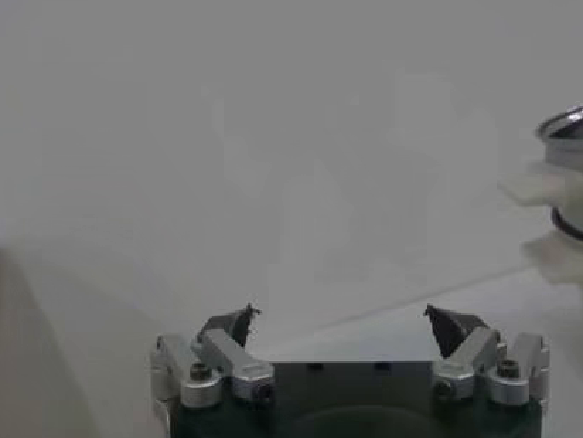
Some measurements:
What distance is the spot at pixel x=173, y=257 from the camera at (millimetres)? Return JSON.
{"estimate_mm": 691}
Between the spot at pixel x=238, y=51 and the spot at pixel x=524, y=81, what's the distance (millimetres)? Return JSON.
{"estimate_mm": 385}
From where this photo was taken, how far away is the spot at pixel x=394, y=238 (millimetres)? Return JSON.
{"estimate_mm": 662}
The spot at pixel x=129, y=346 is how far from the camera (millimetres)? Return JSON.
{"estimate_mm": 733}
